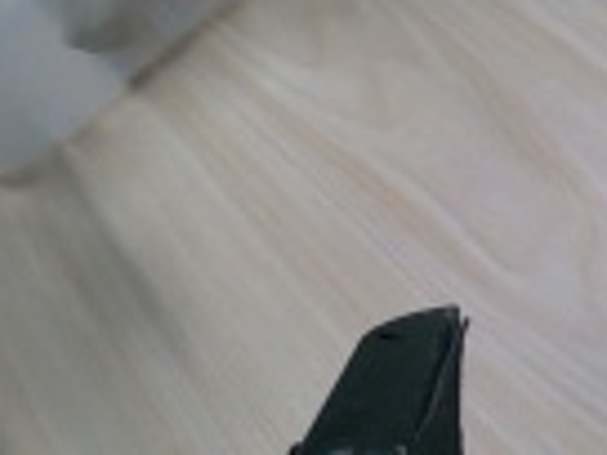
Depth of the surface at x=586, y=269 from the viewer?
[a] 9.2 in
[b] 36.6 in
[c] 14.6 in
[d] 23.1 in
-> a
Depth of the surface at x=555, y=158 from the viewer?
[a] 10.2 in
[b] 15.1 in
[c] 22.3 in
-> a
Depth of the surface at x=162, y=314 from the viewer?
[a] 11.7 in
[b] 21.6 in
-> a
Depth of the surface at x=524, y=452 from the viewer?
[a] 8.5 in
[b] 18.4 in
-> a
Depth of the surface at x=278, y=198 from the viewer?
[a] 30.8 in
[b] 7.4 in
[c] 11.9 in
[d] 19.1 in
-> c
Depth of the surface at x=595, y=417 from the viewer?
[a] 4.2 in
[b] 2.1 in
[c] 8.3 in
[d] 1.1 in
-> c
